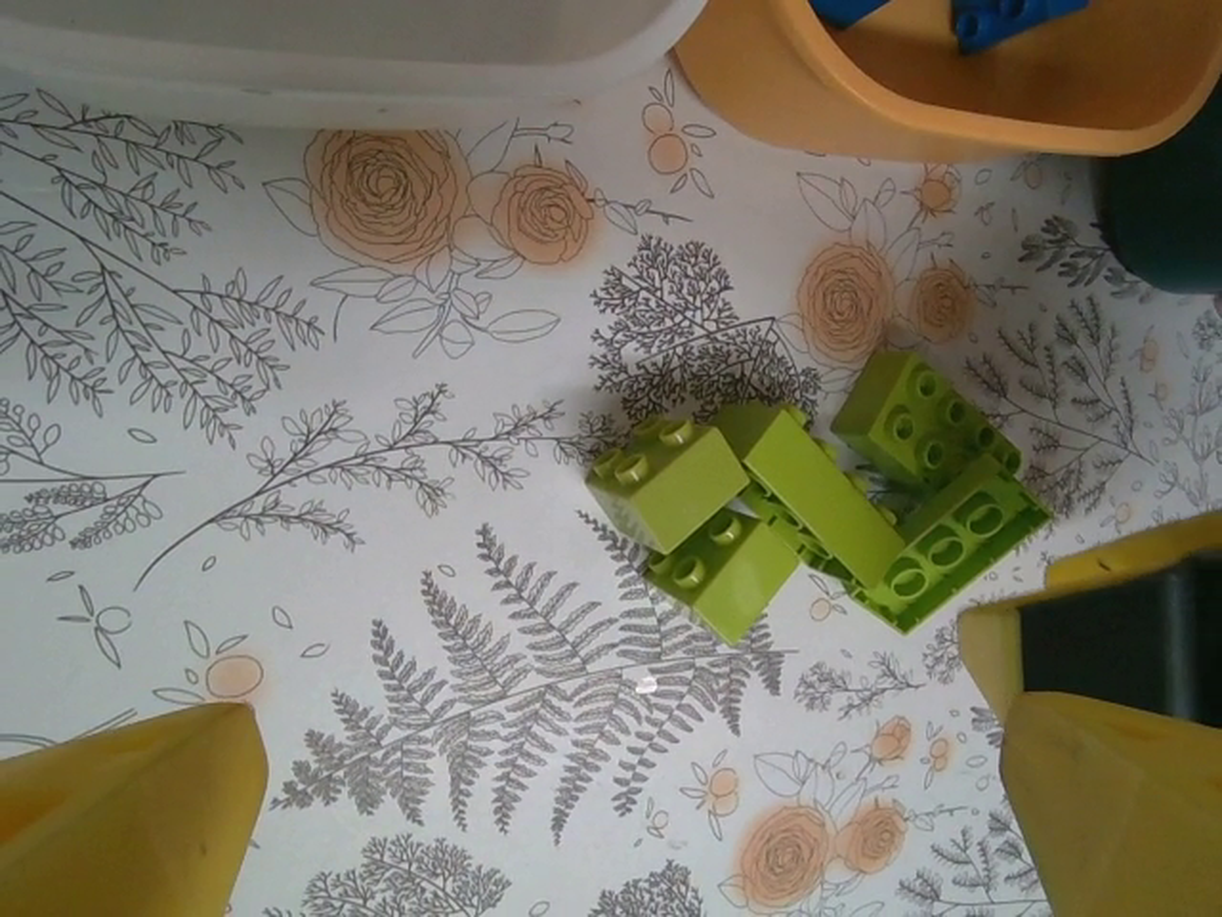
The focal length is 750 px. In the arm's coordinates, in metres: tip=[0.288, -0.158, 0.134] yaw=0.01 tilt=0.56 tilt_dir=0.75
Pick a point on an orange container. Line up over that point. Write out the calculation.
Orange container: at (1104, 81)
Spot straight below the gripper: (444, 553)
Error right in the picture ≈ 0.195 m
Error up in the picture ≈ 0.135 m
Picture right, in the arm's axes = (cos(yaw), sin(yaw)) = (cos(0.01), sin(0.01)) = (1.000, 0.010)
Picture up, in the arm's axes = (-sin(yaw), cos(yaw)) = (-0.010, 1.000)
Move = error right * picture right + error up * picture up = 0.195 * (1.000, 0.010) + 0.135 * (-0.010, 1.000) = (0.194, 0.137) m
New position = tip + move = (0.288, -0.158) + (0.194, 0.137) = (0.482, -0.021) m
Length of the move = sqrt(0.194^2 + 0.137^2) = 0.237 m
Lined up before moving (within 0.02 m)? 0.237 >= 0.02, so no
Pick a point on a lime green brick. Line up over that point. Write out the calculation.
Lime green brick: at (728, 572)
Spot straight below the gripper: (444, 553)
Error right in the picture ≈ 0.070 m
Error up in the picture ≈ -0.007 m
Picture right, in the arm's axes = (cos(yaw), sin(yaw)) = (cos(0.01), sin(0.01)) = (1.000, 0.010)
Picture up, in the arm's axes = (-sin(yaw), cos(yaw)) = (-0.010, 1.000)
Move = error right * picture right + error up * picture up = 0.070 * (1.000, 0.010) + (-0.007) * (-0.010, 1.000) = (0.070, -0.006) m
New position = tip + move = (0.288, -0.158) + (0.070, -0.006) = (0.358, -0.164) m
Length of the move = sqrt(0.070^2 + (-0.006)^2) = 0.070 m
Lined up before moving (within 0.02 m)? 0.070 >= 0.02, so no
